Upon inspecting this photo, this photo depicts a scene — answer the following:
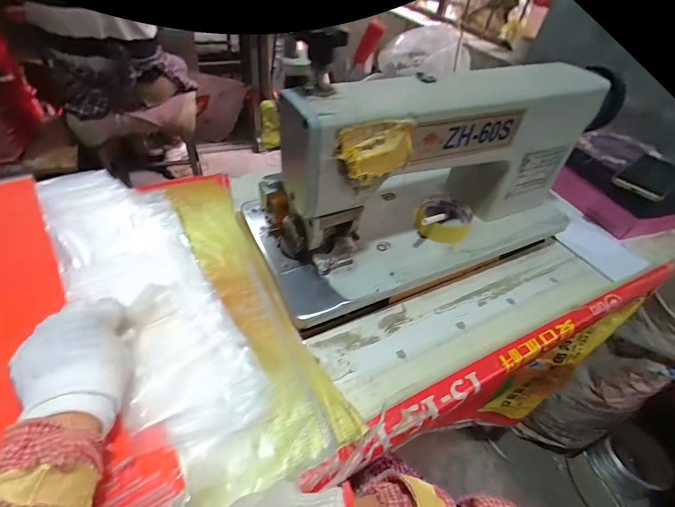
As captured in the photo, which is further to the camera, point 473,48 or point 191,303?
point 473,48

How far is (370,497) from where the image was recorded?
0.229 m

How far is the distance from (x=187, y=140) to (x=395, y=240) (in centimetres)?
124.6

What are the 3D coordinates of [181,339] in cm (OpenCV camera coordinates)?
(-16.0, 8.8, 35.2)

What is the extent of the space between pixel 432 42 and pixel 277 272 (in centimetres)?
126.1

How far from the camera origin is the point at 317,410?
0.350 metres

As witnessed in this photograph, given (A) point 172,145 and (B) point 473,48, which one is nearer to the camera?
(B) point 473,48

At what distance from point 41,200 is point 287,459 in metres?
0.461

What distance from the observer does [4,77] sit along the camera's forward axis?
3.697 ft

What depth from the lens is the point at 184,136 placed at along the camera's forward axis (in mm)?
1398

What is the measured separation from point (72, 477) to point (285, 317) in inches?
9.09

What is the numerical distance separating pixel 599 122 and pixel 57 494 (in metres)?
0.736

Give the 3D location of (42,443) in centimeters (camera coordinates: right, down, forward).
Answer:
(-18.2, 11.7, 21.2)

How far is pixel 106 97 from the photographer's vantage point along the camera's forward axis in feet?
3.879

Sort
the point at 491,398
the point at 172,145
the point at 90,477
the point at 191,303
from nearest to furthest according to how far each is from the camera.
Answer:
the point at 90,477 < the point at 191,303 < the point at 491,398 < the point at 172,145

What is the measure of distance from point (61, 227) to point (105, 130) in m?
1.063

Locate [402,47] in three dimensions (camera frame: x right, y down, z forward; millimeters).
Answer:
(255, -814, 1363)

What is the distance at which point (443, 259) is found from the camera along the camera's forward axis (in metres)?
0.482

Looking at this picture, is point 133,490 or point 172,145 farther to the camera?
point 172,145

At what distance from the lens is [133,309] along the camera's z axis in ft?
1.156

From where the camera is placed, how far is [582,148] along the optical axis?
0.711m

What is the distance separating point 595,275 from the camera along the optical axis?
567 millimetres

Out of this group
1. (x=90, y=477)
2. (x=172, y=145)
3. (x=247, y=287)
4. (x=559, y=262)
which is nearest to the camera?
(x=90, y=477)
